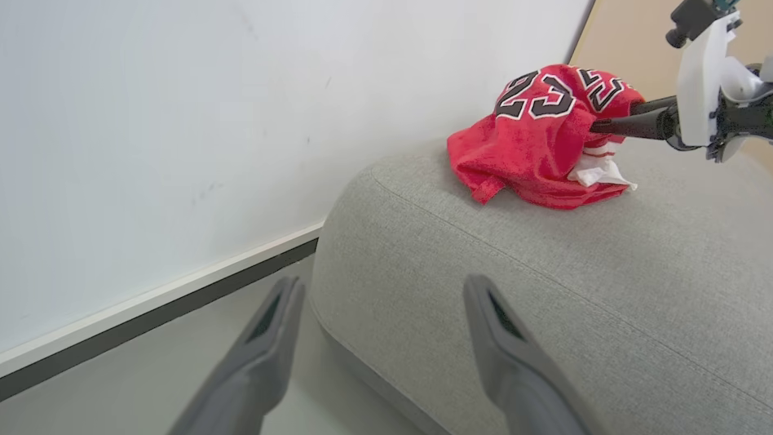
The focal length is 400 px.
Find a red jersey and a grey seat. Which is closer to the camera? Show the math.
Red jersey: pixel (544, 134), depth ≈ 38.6 cm
Grey seat: pixel (625, 289), depth ≈ 34.8 cm
Compare the depths: 34.8 < 38.6
Answer: grey seat
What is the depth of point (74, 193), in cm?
43.3
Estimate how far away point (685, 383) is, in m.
0.309
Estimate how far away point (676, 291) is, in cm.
34.5
